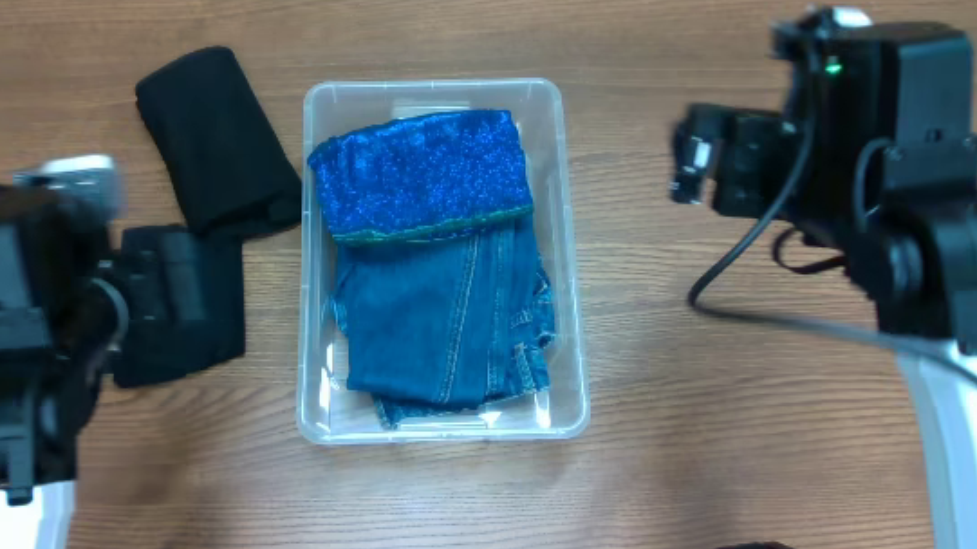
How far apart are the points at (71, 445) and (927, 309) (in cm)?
42.0
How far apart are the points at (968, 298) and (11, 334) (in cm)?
47.1
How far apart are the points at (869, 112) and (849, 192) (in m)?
0.044
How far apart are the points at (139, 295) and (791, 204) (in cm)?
42.9
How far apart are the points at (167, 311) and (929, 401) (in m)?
0.460
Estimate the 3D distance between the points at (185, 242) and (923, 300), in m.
0.452
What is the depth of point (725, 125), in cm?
53.0
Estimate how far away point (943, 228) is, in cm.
36.6
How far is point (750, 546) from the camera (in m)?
0.714
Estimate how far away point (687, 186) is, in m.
0.560
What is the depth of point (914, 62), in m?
0.387
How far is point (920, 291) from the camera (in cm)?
37.4
